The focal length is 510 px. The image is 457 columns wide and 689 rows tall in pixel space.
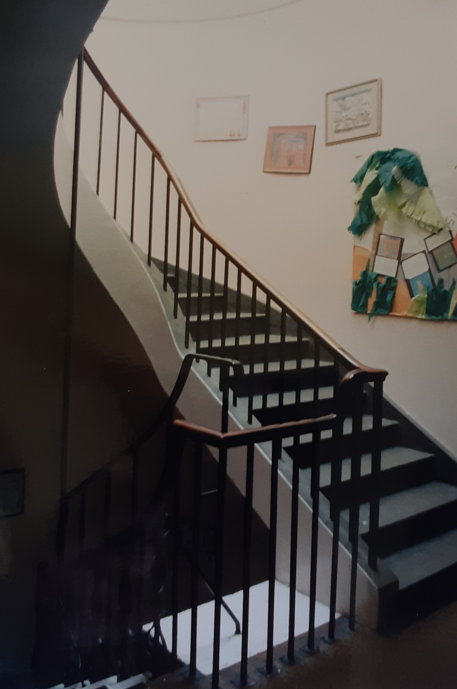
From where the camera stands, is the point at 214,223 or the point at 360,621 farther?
the point at 214,223

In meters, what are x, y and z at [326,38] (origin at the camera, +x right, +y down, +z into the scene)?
(0.57, -1.79, 3.01)

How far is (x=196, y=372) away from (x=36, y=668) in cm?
133

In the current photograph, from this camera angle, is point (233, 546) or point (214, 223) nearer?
point (233, 546)

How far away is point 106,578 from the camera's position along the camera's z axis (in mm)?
2027

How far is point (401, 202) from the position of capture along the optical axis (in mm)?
2877

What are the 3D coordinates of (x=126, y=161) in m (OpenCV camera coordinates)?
(-0.58, -1.05, 2.96)

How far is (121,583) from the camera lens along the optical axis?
1.88 m

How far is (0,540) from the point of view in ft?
5.18

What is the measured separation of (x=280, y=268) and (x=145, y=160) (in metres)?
1.06

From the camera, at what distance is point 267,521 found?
93.3 inches

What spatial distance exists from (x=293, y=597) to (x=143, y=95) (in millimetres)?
2453

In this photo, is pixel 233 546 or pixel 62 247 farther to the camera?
pixel 233 546

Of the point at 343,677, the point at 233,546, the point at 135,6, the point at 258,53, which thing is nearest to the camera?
the point at 343,677

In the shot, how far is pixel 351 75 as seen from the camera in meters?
3.00

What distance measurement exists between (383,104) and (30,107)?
2.15 meters

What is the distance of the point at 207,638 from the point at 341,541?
2.11 ft

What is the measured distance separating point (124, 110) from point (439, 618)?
2.58 m

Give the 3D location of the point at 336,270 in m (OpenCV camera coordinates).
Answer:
(0.66, -0.45, 3.15)

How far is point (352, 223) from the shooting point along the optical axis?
3070mm

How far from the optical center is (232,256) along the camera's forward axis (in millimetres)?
2443

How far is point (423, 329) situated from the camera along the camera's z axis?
284cm

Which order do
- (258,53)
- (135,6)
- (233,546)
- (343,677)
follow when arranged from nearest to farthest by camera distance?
(343,677) < (135,6) < (233,546) < (258,53)
